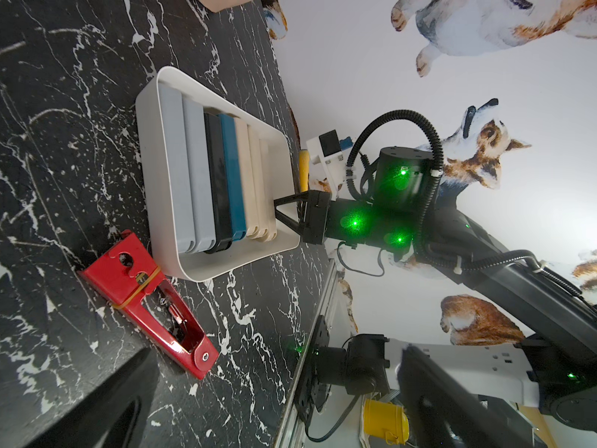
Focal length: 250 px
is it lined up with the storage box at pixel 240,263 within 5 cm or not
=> no
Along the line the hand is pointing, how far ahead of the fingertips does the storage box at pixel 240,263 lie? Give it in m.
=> around 0.177 m
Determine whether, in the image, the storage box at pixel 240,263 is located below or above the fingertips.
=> above
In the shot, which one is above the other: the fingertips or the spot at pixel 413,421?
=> the fingertips
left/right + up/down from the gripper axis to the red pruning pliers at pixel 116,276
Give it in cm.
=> 12.0 cm to the left / 3.0 cm down
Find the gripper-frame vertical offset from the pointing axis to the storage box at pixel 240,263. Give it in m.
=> 0.087 m down
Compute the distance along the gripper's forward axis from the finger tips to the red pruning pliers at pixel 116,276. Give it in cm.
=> around 8.4 cm
